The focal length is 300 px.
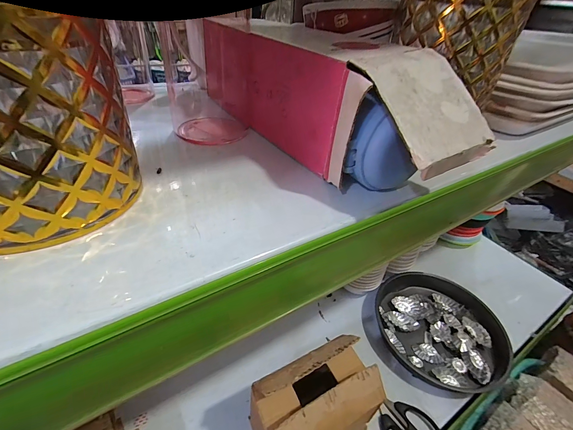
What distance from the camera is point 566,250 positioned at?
5.133 feet

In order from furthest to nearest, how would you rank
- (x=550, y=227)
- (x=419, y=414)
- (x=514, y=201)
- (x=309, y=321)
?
(x=514, y=201)
(x=550, y=227)
(x=309, y=321)
(x=419, y=414)

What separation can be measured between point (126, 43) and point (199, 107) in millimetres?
124

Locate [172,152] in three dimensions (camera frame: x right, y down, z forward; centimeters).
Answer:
(-8.8, -4.8, 22.8)

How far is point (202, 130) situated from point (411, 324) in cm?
48.1

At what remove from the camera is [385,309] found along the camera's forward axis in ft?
1.779

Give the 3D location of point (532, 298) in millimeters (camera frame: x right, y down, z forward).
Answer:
(497, 169, 599)

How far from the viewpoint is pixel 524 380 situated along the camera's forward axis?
0.477 m

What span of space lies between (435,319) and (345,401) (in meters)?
0.316

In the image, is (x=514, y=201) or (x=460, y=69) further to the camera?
(x=514, y=201)

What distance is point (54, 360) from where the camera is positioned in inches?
3.83

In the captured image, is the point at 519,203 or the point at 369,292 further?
the point at 519,203

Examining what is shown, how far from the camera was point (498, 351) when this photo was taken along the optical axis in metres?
0.483

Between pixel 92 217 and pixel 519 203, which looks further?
pixel 519 203

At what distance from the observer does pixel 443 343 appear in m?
0.507

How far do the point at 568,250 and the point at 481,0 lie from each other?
1.938 metres

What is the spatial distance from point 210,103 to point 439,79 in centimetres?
22.6

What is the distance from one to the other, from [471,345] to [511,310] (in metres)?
0.152

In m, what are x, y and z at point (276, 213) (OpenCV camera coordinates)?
(-0.006, -0.001, 0.173)

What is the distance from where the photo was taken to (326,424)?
28.8cm

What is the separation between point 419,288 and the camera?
23.09 inches

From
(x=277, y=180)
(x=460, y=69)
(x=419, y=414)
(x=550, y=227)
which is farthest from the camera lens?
(x=550, y=227)

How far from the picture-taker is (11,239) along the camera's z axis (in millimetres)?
129
